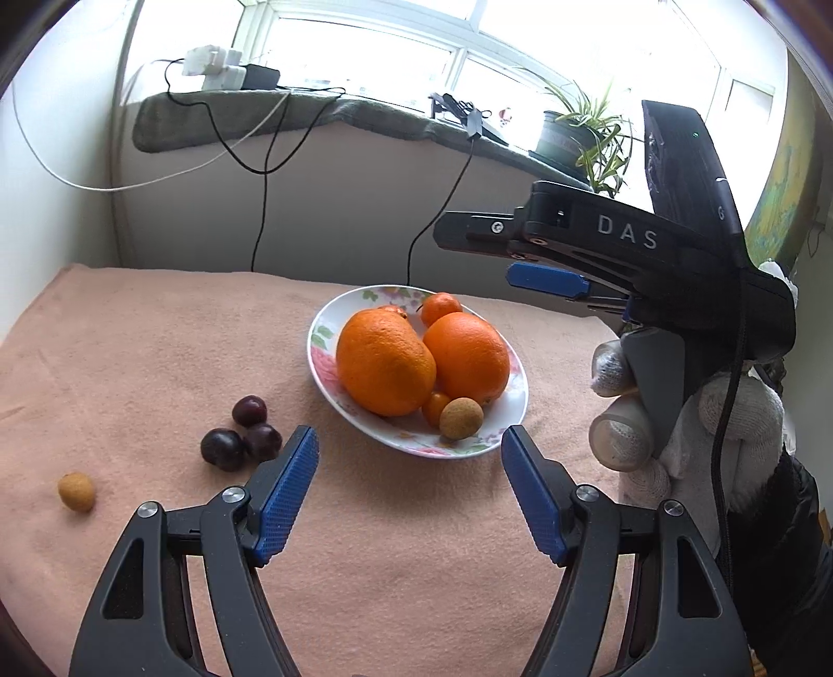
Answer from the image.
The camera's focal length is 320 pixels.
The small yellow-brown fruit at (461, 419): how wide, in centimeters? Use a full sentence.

A grasp on the small yellow-brown fruit at (461, 419) requires a jaw opening of about 3.0 centimeters.

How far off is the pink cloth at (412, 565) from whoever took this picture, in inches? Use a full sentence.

Measured from the camera, the pink cloth at (412, 565) is 6.0 inches away.

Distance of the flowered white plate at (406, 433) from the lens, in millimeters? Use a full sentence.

The camera is separated from the flowered white plate at (406, 433) by 201 millimeters.

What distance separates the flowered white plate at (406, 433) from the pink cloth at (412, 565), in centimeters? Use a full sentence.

The flowered white plate at (406, 433) and the pink cloth at (412, 565) sit about 8.4 centimeters from each other.

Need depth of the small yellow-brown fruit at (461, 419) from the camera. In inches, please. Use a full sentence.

The camera sees the small yellow-brown fruit at (461, 419) at a depth of 7.7 inches.

